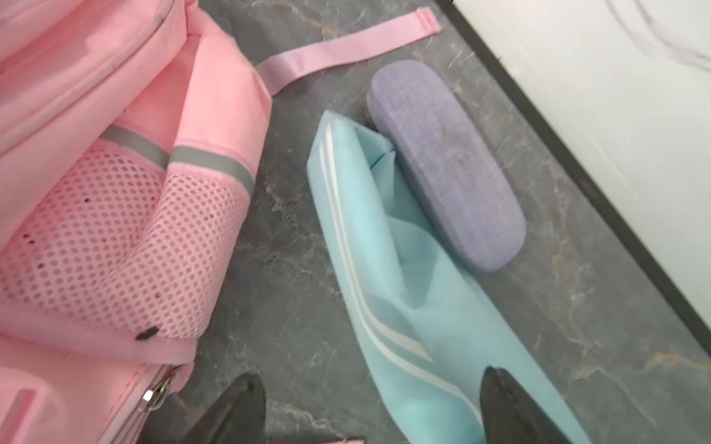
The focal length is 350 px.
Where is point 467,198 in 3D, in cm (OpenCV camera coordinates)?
(7.7, -1.6, 23.3)

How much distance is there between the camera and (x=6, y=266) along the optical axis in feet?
0.41

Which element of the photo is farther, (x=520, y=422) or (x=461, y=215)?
(x=461, y=215)

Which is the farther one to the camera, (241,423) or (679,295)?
(679,295)

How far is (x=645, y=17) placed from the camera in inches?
9.14

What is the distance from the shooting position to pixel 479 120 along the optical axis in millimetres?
293

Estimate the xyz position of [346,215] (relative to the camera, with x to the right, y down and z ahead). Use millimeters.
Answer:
(-4, -4, 173)

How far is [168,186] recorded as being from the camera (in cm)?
16.0

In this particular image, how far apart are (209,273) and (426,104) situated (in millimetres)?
176

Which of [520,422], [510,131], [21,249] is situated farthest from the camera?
[510,131]

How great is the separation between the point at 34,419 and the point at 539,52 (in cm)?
38.8

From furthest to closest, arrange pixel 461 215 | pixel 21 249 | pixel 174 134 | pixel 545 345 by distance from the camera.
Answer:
pixel 545 345, pixel 461 215, pixel 174 134, pixel 21 249

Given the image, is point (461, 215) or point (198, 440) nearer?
point (198, 440)

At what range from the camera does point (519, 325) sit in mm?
258

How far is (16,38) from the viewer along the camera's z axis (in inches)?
5.25

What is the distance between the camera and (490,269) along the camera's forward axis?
0.771ft

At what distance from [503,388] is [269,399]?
0.17 meters

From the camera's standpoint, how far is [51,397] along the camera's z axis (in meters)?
0.11

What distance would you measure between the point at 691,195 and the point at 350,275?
0.29 meters

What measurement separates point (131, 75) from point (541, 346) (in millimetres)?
299

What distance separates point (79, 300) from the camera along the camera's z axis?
134mm

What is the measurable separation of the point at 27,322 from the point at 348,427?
166 mm

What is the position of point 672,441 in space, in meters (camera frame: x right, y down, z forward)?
(0.237, 0.152, 0.261)
